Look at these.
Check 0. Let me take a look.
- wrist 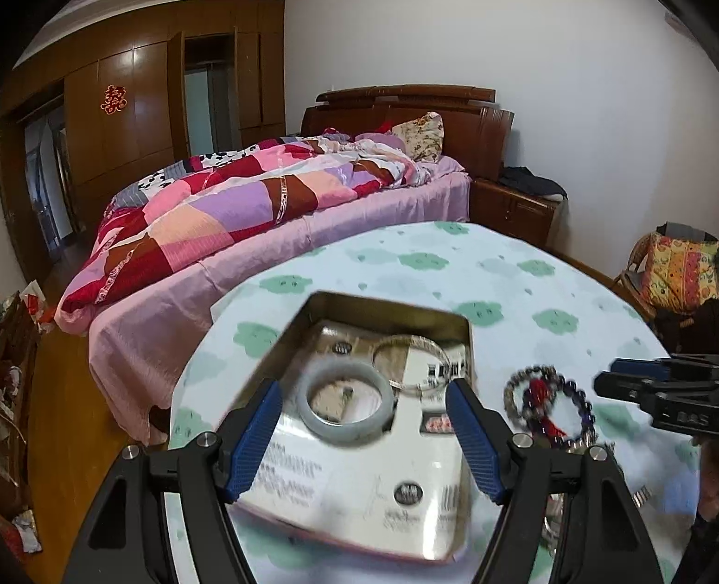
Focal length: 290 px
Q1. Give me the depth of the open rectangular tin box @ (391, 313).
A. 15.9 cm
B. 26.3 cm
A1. B.

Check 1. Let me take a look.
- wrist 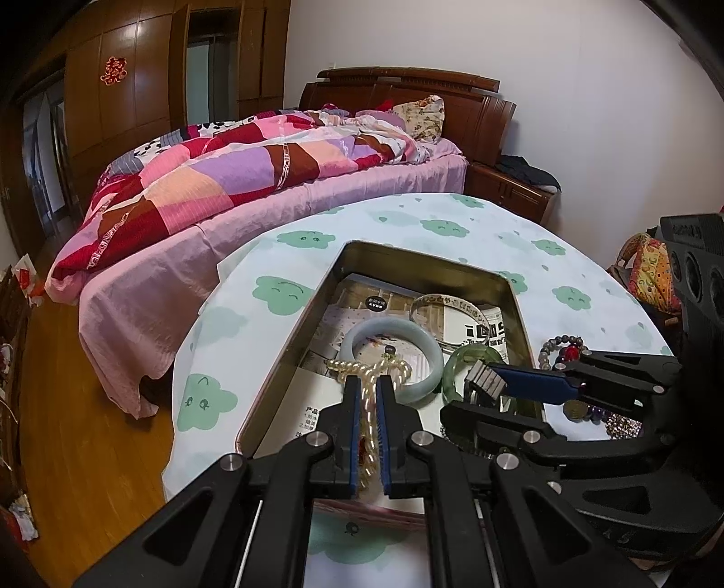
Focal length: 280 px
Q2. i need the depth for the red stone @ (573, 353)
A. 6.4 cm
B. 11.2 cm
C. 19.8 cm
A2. C.

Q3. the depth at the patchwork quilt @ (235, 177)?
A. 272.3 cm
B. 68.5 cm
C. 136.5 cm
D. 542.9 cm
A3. B.

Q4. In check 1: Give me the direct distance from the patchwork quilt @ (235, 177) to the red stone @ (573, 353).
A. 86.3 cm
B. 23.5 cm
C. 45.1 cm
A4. A.

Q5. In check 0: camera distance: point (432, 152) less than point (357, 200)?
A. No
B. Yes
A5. A.

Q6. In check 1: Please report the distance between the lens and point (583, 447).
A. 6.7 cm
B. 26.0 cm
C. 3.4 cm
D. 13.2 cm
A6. A.

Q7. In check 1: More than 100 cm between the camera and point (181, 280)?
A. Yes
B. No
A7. B.

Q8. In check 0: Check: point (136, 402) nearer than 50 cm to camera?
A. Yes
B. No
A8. B.

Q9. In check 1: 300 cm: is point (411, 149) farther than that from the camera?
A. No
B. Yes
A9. A.

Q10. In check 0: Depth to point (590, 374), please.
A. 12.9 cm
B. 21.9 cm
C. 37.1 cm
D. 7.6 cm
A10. B.

